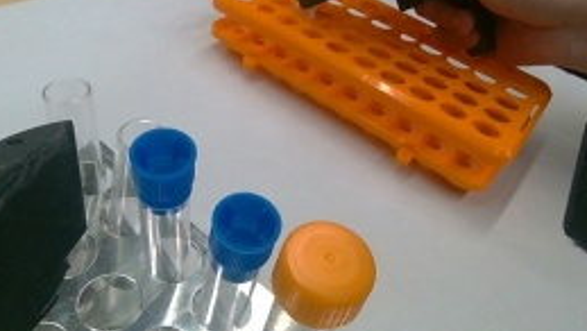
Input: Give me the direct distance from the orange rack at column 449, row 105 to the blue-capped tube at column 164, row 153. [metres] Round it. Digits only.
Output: 0.24
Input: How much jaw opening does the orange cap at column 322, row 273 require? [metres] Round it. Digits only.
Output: 0.02
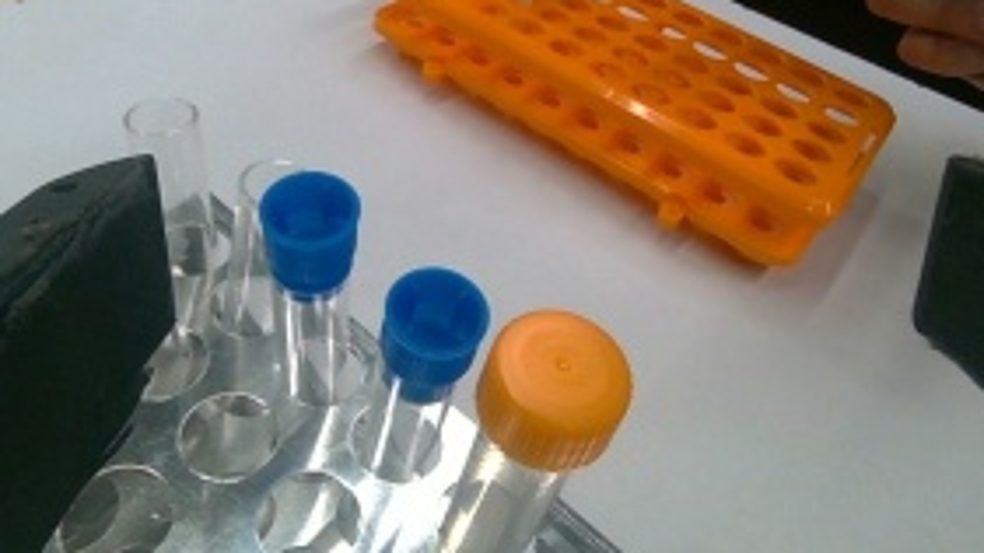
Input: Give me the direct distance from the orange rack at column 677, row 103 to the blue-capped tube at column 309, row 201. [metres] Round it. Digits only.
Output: 0.24
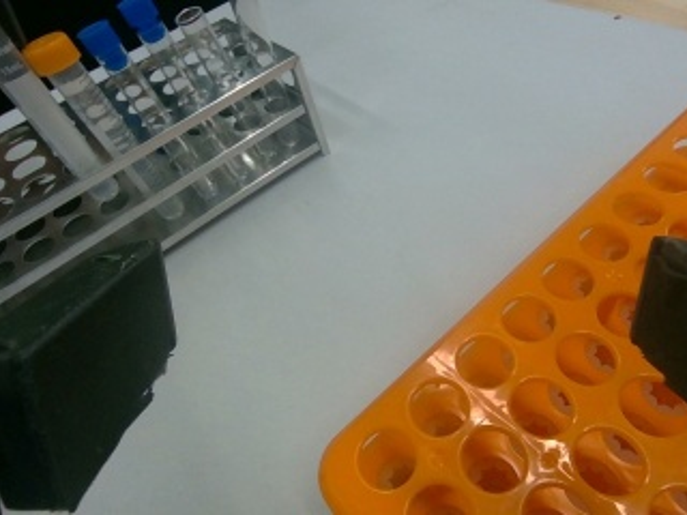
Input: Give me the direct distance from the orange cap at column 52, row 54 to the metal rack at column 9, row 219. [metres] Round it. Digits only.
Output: 0.08
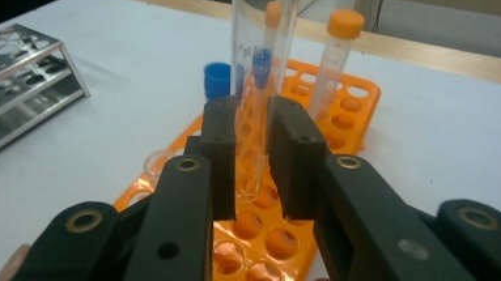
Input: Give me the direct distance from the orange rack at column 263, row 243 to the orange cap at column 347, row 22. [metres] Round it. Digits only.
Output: 0.14
